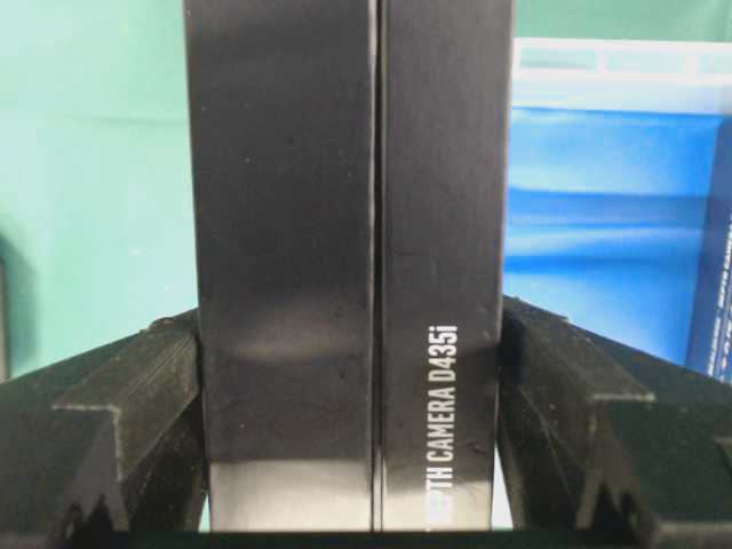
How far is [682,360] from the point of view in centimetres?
40.7

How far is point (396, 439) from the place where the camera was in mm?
130

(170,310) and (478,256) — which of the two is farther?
(170,310)

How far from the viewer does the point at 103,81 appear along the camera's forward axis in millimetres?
465

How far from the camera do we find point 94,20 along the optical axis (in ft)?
1.50

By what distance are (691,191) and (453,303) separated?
1.035 ft

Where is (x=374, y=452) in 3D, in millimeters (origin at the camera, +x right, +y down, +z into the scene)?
(2, 30, 131)

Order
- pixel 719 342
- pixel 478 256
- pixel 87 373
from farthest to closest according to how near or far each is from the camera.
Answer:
pixel 719 342
pixel 478 256
pixel 87 373

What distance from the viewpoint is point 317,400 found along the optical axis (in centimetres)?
12.7

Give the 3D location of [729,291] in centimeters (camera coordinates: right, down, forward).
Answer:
(18.5, 0.4, 37.5)

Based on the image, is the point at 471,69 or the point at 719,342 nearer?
the point at 471,69

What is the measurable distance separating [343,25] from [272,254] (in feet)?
0.12

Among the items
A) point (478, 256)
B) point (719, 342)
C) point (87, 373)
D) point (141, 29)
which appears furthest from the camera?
point (141, 29)

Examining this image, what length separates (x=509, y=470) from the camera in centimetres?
13.8

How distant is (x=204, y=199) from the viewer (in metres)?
0.12

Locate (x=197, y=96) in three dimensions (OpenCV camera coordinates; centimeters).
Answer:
(-2.6, -2.9, 11.6)

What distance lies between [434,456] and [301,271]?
40 millimetres

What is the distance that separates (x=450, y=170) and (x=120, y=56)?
39.7cm

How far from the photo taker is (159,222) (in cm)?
48.2

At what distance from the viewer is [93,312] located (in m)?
0.50

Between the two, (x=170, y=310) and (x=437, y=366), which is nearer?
(x=437, y=366)

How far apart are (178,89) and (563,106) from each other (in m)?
0.23

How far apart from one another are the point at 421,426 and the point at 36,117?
434mm
